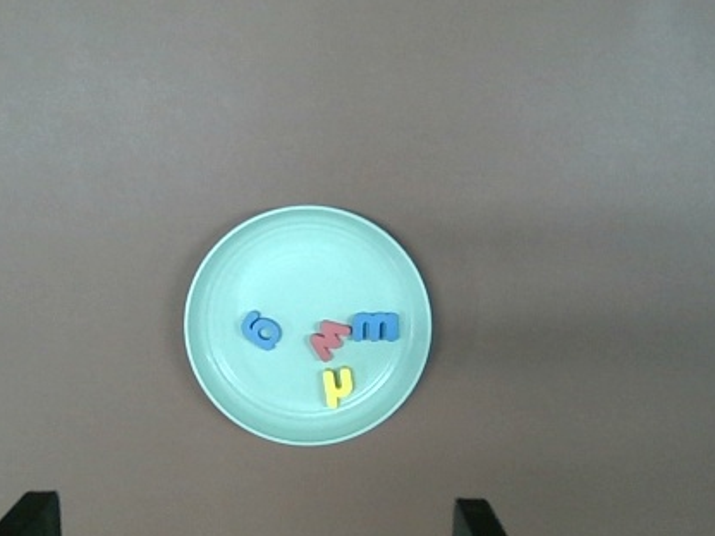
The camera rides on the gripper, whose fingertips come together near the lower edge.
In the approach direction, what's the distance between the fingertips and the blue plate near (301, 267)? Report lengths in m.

0.393 m

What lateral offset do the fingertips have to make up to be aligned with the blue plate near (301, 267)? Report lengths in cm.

right by 1.0 cm

